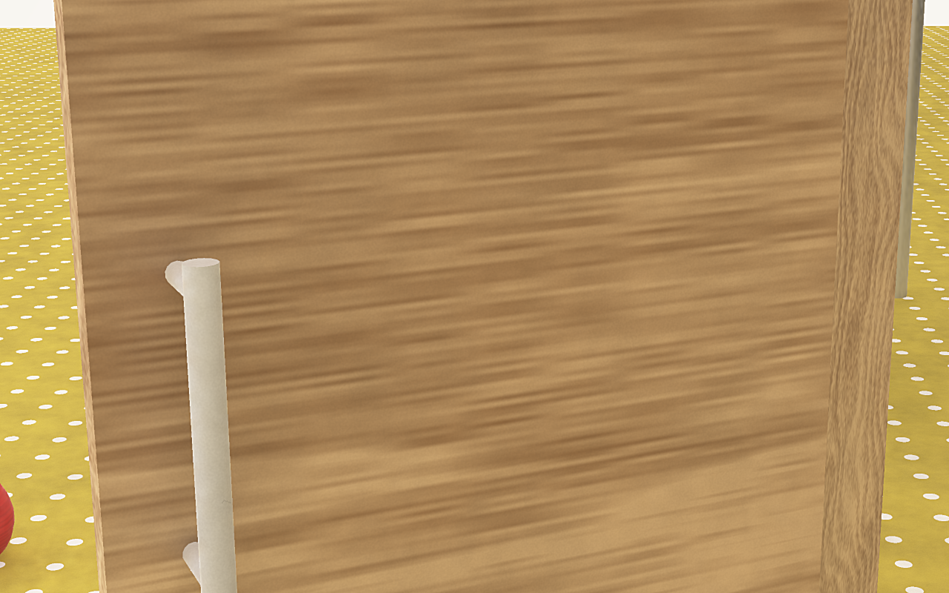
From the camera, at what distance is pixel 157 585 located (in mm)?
515

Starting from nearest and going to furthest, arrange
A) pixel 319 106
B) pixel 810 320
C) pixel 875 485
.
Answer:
1. pixel 319 106
2. pixel 810 320
3. pixel 875 485

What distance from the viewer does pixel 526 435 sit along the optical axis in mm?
559

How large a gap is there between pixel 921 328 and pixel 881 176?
3.909ft

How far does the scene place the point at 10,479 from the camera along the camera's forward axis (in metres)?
1.407

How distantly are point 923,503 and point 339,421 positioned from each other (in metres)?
0.917

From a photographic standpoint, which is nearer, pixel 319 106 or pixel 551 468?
pixel 319 106

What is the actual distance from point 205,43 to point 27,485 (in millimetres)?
993

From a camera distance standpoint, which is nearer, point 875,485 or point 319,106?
point 319,106

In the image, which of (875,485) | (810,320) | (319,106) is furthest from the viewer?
(875,485)

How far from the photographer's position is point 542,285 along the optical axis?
54.8cm

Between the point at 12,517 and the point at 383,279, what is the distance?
2.596 feet

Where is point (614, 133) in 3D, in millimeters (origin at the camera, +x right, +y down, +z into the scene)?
(48, -56, 546)

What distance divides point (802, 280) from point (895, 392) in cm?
107.0

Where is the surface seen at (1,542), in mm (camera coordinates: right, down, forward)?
(-358, 186, 1208)

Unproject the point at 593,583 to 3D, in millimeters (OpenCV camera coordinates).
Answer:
(44, 106, 586)

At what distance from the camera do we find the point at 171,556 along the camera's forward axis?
51.5 centimetres

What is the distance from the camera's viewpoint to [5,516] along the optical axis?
120.8cm

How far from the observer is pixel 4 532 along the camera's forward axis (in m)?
1.207

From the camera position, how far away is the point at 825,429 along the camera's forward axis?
2.014ft

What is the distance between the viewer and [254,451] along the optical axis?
0.518m

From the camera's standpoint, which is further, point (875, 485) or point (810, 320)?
point (875, 485)

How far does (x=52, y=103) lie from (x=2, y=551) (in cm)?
265.1
